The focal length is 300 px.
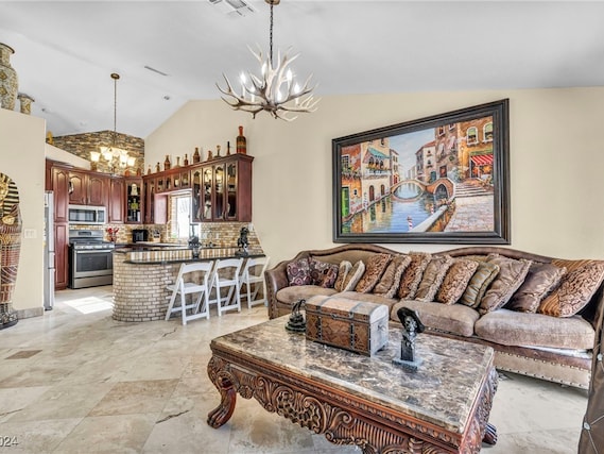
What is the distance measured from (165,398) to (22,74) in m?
5.89

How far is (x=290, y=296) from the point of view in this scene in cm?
369

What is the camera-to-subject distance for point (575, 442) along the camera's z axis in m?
1.75

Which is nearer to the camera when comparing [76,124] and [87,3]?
[87,3]

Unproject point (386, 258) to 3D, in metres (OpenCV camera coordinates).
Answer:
(1.01, 0.38, 3.60)

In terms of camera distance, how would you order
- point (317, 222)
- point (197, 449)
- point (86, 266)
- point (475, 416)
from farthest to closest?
point (86, 266), point (317, 222), point (197, 449), point (475, 416)

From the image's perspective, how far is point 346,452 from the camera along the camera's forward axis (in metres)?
1.67

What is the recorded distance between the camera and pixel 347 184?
4269mm

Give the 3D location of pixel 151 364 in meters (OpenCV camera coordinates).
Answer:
(-1.37, 1.25, 2.73)

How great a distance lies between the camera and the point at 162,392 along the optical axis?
2.24 m

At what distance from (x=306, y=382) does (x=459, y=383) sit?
0.68 metres

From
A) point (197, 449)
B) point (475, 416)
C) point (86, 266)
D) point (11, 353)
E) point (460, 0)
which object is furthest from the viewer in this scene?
point (86, 266)

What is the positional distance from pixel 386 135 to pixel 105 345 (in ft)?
13.4

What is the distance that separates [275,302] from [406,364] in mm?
2490

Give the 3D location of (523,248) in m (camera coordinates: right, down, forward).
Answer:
(2.26, 0.22, 3.11)

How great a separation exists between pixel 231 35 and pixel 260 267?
11.5 feet

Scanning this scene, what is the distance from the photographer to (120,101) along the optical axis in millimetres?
6082

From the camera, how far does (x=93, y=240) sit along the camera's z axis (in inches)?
255

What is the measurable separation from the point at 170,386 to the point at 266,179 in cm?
362

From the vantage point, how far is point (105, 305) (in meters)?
4.81

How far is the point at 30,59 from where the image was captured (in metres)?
4.54

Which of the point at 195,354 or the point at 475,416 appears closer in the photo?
the point at 475,416

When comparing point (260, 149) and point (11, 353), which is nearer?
point (11, 353)
